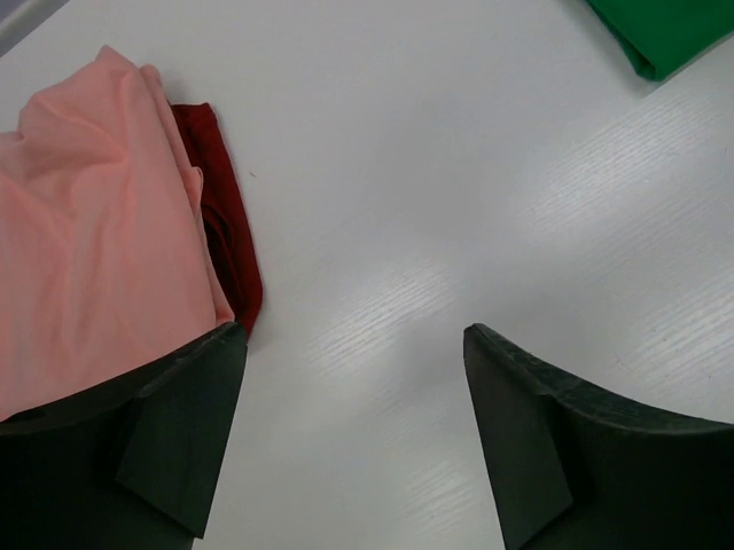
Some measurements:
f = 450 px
Judging by eye, pixel 91,438 is seven centimetres from the camera.
Pixel 60,154 sits thirty-two centimetres from the camera.
Pixel 700,93 has a depth from the camera of thirty centimetres.
Along the camera's viewing axis, pixel 557,21 is thirty-two centimetres out.
Pixel 450,343 appears at a camera distance of thirty-two centimetres.
